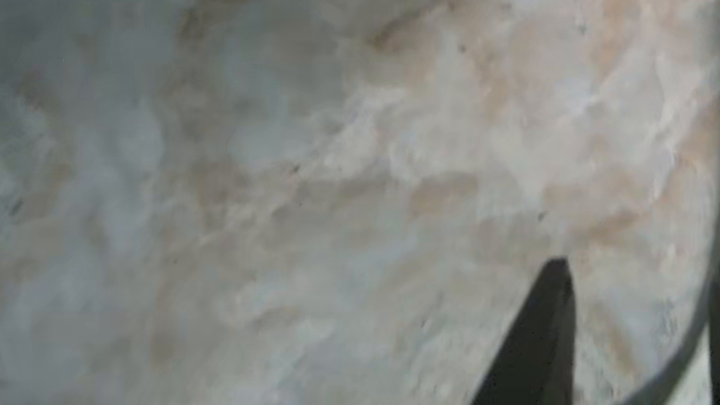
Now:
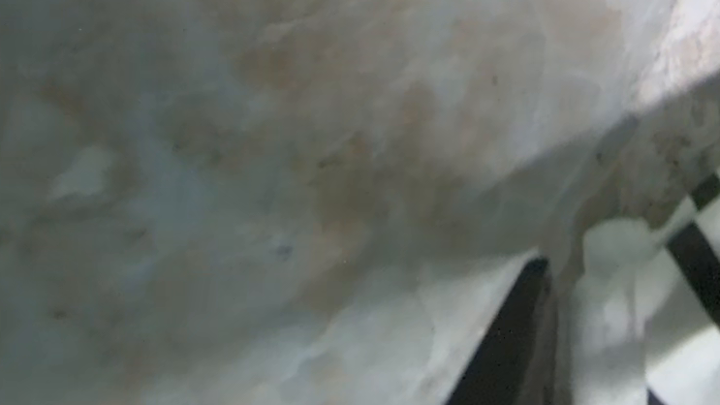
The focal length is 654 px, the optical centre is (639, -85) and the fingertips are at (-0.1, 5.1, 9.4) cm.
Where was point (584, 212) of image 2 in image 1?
out of view
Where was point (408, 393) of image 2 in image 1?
[647, 141]
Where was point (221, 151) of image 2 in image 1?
out of view
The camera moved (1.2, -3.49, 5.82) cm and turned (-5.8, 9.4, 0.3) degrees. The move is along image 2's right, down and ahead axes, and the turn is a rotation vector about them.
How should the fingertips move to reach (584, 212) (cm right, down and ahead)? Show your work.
Match in image 1: out of view, so can't triangulate
Estimated depth ≈ 10.5 cm
Right of the camera ≈ -0.9 cm
Down from the camera ≈ 4.5 cm
Offset = (right, down, depth) − fingertips = (-0.9, 4.5, 10.5) − (-0.1, 5.1, 9.4) = (-0.8, -0.6, 1.1) cm
Is that point where the fingertips would close? maybe
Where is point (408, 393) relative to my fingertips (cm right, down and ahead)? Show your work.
Match in image 1: (647, 141)
Lens distortion: small
Without the rotation = (647, 141) rotated by (5.8, -9.4, -0.3) degrees = (541, 71)
Parallax in y = 71 − 393 = -322 px
Pixels from centre = 71 − (-85) = 156 px
Depth = (focal length × move down − pixels from centre × move ahead) ÷ parallax = (654 × (-3.49) − 156 × 5.82) ÷ (-322) = (-2282.46 − 907.92) ÷ (-322) = -3190.38 ÷ (-322) = 9.9 cm
Right of the camera ≈ -3.5 cm
Down from the camera ≈ 6.8 cm
Offset = (right, down, depth) − fingertips = (-3.5, 6.8, 9.9) − (-0.1, 5.1, 9.4) = (-3.4, 1.7, 0.5) cm
Is that point where the fingertips would close? maybe
